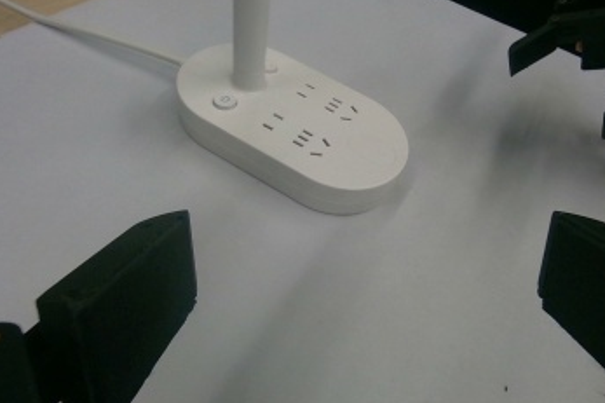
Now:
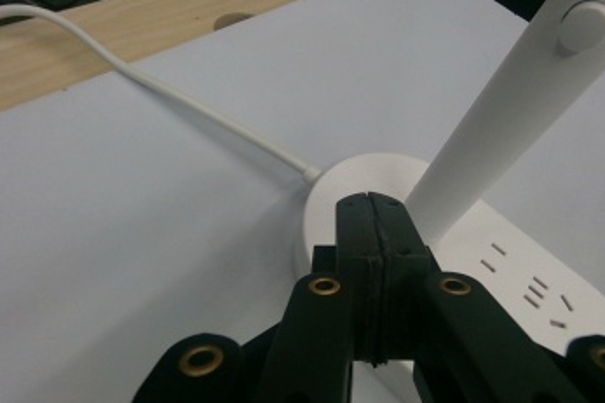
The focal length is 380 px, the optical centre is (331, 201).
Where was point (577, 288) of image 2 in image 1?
[363, 102]
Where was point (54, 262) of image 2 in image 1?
[14, 131]
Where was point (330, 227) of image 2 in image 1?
[193, 82]
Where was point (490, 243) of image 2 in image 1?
[305, 84]
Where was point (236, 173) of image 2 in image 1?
[136, 75]
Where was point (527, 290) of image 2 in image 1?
[327, 104]
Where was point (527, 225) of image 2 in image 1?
[353, 89]
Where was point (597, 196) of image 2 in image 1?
[409, 69]
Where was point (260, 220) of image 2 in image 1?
[155, 99]
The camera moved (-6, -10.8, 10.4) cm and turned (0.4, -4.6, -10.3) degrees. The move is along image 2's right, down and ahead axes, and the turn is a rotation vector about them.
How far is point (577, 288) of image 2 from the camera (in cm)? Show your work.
Match in image 1: (363, 102)
Lens distortion: small
Corrected for the turn = (363, 102) rotated by (-0.4, 4.6, 10.3) degrees = (411, 114)
Shift in y = 114 - 288 = -174 px
Pixels from centre = 114 - 201 = -87 px
Depth = (focal length * move down - pixels from centre * move ahead) / shift = (380 * (-10.8) - (-87) * 10.4) / (-174) = (-4104 - (-904.8)) / (-174) = -3199.2 / (-174) = 18.4 cm
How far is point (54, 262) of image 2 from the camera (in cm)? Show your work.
Match in image 1: (14, 131)
Lens distortion: small
Corrected for the turn = (14, 131) rotated by (-0.4, 4.6, 10.3) degrees = (79, 88)
Shift in y = 88 - 262 = -174 px
Pixels from centre = 88 - 201 = -113 px
Depth = (focal length * move down - pixels from centre * move ahead) / shift = (380 * (-10.8) - (-113) * 10.4) / (-174) = (-4104 - (-1175.2)) / (-174) = -2928.8 / (-174) = 16.8 cm
